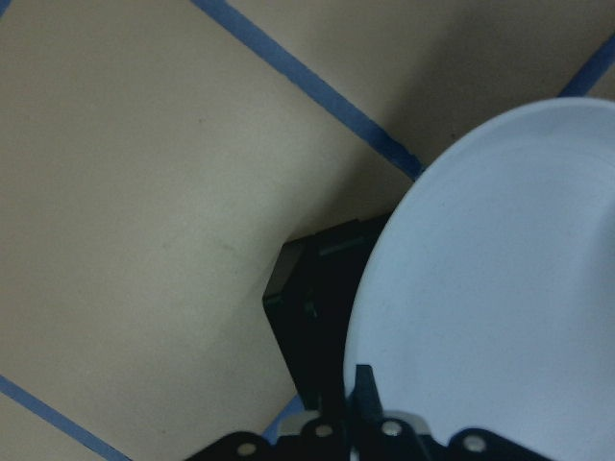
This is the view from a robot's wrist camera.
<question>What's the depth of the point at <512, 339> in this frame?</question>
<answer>about 206 mm</answer>
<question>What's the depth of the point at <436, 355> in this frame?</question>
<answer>about 198 mm</answer>
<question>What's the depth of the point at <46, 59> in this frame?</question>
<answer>about 211 mm</answer>
